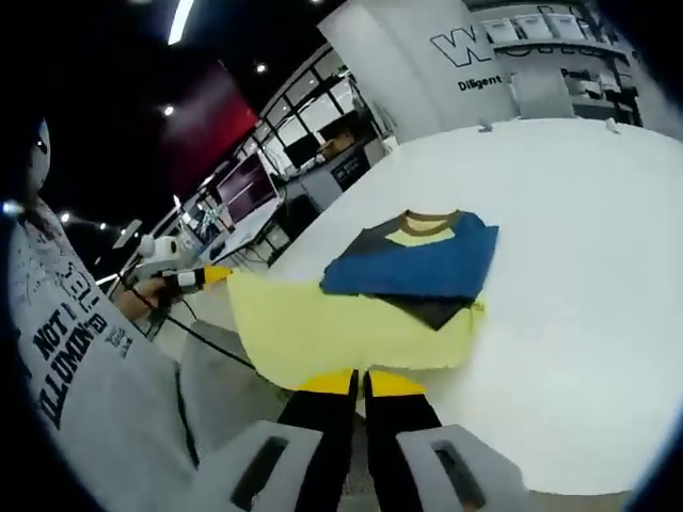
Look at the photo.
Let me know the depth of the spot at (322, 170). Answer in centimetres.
226.8 cm
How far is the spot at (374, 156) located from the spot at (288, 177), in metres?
1.325 m
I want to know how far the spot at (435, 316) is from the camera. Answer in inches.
11.0 in
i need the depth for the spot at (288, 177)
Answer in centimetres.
305.3 cm
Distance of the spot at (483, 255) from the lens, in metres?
0.293 m
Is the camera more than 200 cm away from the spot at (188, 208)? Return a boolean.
True
